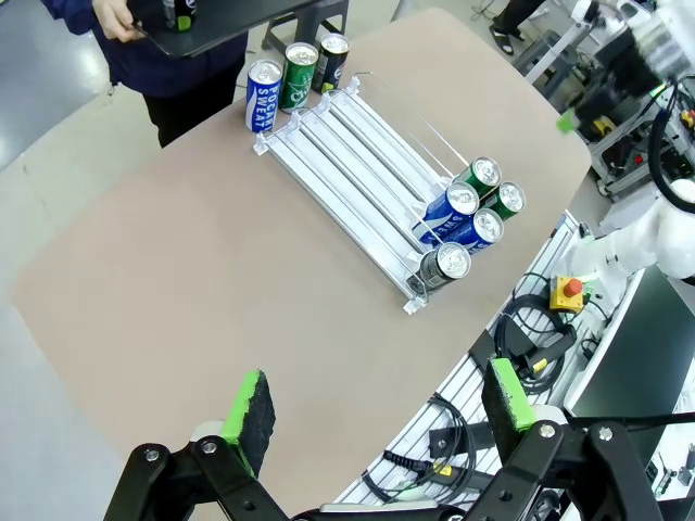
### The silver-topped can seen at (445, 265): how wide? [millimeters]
50 millimeters.

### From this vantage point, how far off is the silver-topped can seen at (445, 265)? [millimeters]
521 millimeters.

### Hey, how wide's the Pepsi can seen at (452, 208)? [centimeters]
5.0 centimeters.

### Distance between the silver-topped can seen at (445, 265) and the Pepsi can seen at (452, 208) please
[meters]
0.081 meters.

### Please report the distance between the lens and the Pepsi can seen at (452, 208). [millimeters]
534 millimeters.

